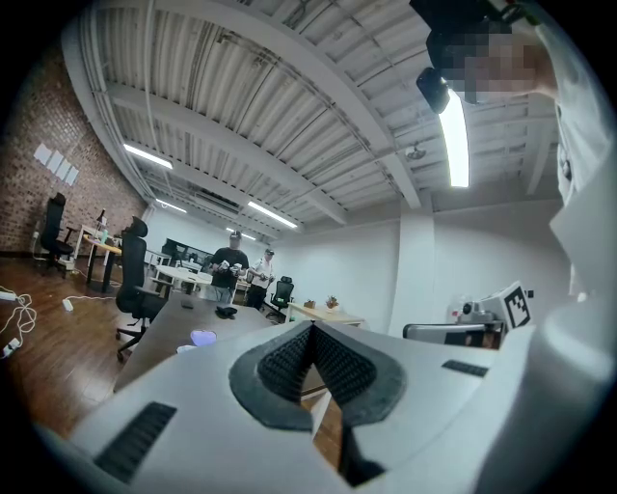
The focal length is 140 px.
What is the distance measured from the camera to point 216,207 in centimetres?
387.2

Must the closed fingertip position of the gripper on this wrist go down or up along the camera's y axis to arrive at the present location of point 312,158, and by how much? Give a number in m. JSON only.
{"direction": "up", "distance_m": 1.475}

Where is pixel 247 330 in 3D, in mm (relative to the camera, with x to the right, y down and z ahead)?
(-408, 542, 827)

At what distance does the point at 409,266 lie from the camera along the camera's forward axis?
1.928 meters

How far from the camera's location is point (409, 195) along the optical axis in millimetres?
1830

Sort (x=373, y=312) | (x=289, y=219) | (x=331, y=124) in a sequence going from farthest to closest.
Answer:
(x=289, y=219)
(x=373, y=312)
(x=331, y=124)

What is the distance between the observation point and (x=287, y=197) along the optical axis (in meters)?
3.343

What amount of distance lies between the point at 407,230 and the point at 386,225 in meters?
0.584

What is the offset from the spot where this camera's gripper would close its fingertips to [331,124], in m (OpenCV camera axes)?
(0.257, -1.605, 1.410)

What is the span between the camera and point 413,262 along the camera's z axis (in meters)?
1.900

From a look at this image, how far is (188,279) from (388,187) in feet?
11.758

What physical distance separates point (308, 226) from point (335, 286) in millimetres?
2050

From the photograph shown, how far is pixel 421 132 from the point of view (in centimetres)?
121.2

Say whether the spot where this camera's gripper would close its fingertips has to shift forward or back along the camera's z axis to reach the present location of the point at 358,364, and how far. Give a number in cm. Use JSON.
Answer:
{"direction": "back", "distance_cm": 4.8}

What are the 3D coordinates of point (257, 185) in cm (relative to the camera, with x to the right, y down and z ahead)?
(-120.9, -141.9, 311.4)

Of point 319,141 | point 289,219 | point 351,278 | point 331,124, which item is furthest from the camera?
point 289,219

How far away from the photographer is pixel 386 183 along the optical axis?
7.416 ft

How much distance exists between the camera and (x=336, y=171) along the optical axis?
7.478 feet

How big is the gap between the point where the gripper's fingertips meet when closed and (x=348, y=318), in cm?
243.5

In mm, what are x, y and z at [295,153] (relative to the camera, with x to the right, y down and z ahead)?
(-237, -1496, 2097)

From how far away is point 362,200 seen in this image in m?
2.872

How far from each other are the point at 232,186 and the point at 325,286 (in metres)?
3.388

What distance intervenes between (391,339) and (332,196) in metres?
3.148

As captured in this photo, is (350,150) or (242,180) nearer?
(350,150)

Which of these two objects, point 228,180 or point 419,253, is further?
point 228,180

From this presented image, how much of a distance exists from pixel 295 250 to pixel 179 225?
4.375 m

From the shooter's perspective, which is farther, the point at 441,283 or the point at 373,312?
the point at 373,312
